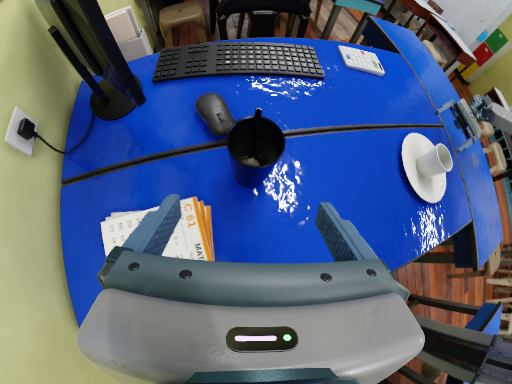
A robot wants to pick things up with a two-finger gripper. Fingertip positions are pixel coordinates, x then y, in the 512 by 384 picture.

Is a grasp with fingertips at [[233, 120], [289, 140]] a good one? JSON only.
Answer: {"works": true}

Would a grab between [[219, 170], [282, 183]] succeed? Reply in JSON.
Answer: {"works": false, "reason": "slips"}

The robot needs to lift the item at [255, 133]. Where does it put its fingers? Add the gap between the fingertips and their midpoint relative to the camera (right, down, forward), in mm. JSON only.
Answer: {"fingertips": [[224, 148], [282, 159]], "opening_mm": 90, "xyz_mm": [-4, -58, 314]}

